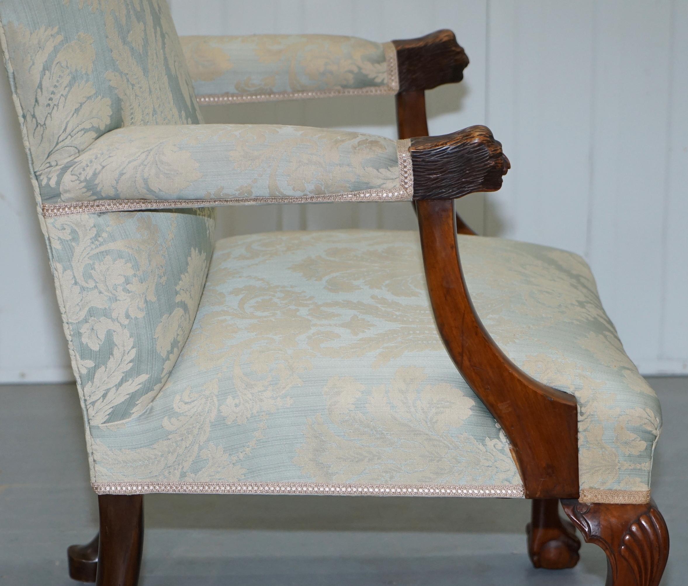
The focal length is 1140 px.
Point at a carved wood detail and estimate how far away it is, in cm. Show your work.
Position in the image: (495, 370)
Opposite edges: (416, 201), (569, 496)
Apparent span = √((569 - 416)² + (496 - 201)²) = 332 px
Physical span ≈ 35.9 cm
Distance from the camera = focal length · physical span / apparent span = 1140 · 35.9 / 332 = 123.3 cm
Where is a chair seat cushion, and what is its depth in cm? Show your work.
Position in the image: (376, 375)
Opposite edges: (91, 428), (628, 362)
Apparent span = √((628 - 91)² + (428 - 362)²) = 541 px
Physical span ≈ 60.6 cm
Distance from the camera = focal length · physical span / apparent span = 1140 · 60.6 / 541 = 127.7 cm
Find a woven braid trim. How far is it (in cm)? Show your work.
Position in the image: (308, 489)
Opposite edges: (91, 485), (521, 492)
Apparent span = √((521 - 91)² + (492 - 485)²) = 430 px
Physical span ≈ 48.5 cm
Distance from the camera = focal length · physical span / apparent span = 1140 · 48.5 / 430 = 128.6 cm
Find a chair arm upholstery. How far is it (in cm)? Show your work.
Position in the image: (267, 169)
Opposite edges: (36, 176), (508, 162)
Apparent span = √((508 - 36)² + (176 - 162)²) = 472 px
Physical span ≈ 49.0 cm
Distance from the camera = focal length · physical span / apparent span = 1140 · 49.0 / 472 = 118.3 cm
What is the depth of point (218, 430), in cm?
127.3
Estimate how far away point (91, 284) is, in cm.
122.3
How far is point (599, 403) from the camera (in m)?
1.238
